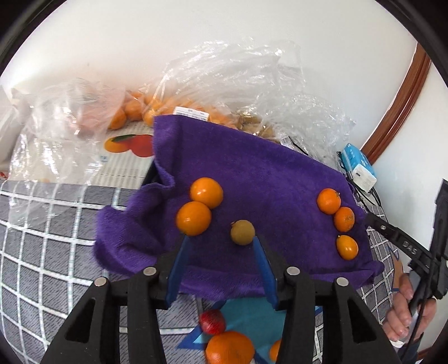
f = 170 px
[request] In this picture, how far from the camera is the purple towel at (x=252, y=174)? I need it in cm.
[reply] 24.6 cm
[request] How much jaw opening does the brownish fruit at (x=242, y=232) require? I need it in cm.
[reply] 2.5 cm
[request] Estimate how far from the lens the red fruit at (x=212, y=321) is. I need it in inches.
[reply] 4.3 in
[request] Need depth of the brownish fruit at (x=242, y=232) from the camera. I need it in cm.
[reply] 16.3 cm
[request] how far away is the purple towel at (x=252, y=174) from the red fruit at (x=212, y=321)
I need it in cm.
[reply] 19.6 cm
